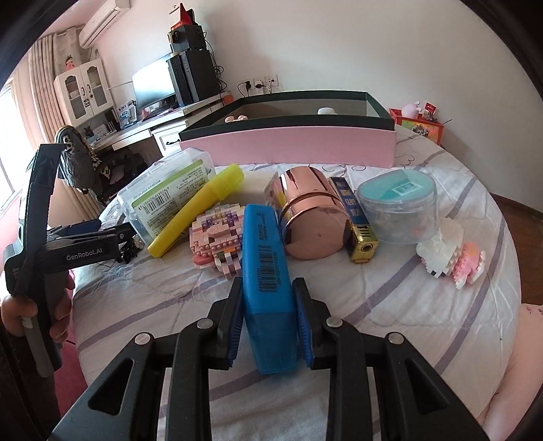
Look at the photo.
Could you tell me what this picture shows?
A cluster of small colourful objects sits on a white surface with grey stripes, with black gripper fingers at a blue object in front and a room with a desk and speakers behind.

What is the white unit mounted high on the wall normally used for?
Cooling the room's air

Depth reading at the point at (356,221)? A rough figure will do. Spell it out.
one hundred twenty-five millimetres

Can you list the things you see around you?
I see a blue tube-like object, a yellow stick, a clear teal container, a red-patterned block, a shiny copper-coloured object, a large pink-sided tray, black speakers and a cabinet.

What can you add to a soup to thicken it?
Cornstarch mixed with cold water

